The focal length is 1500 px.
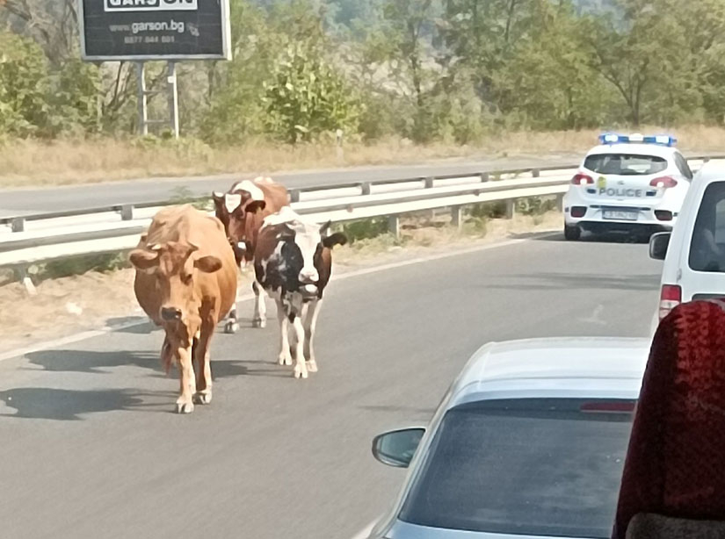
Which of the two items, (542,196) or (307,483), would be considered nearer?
(307,483)

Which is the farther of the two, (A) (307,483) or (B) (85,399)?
(B) (85,399)

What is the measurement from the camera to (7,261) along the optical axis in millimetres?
14461

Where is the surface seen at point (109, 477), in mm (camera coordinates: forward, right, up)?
(8266, -1396, -1147)

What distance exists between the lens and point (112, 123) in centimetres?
5644

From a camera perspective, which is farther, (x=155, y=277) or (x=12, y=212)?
(x=12, y=212)

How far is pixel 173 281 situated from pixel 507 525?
6.74m

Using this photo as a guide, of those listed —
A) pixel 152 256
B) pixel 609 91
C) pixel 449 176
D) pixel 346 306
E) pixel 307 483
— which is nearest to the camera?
pixel 307 483

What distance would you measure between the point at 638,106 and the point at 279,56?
25253 mm

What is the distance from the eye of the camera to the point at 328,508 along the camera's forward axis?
7.56 m

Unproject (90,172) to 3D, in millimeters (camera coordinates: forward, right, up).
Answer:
(42438, -7693, 2751)

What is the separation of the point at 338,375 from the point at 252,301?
15.1ft

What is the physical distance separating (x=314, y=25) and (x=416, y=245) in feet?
191

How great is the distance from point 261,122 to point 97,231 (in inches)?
1587

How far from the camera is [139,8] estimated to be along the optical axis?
43.2m

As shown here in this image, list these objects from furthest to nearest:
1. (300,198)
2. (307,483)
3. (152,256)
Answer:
(300,198) > (152,256) > (307,483)

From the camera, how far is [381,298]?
1570cm

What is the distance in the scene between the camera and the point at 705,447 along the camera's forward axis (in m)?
1.93

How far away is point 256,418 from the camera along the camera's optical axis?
9898mm

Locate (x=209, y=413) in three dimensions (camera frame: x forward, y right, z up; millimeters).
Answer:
(10117, -1033, -976)

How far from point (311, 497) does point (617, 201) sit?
1460 centimetres

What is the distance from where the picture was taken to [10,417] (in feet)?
32.9

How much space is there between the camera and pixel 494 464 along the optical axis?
13.3 feet
